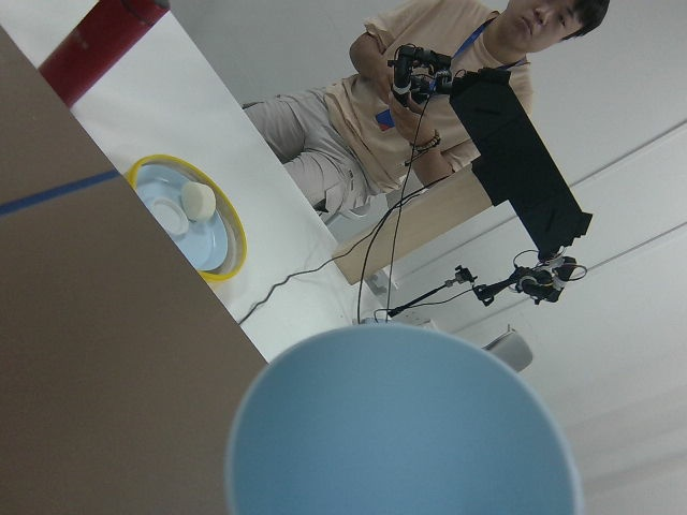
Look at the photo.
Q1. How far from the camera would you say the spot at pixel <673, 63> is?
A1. Around 204.5 cm

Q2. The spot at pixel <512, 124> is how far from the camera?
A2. Around 103.9 cm

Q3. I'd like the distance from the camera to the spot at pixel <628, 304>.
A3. Around 246.9 cm

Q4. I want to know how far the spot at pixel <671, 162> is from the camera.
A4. Around 218.6 cm

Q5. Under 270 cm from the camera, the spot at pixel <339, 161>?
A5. Yes

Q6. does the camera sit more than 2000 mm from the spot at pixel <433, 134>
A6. No

